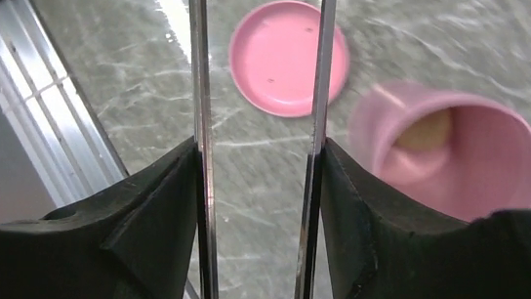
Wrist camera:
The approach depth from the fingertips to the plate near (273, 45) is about 204 mm.
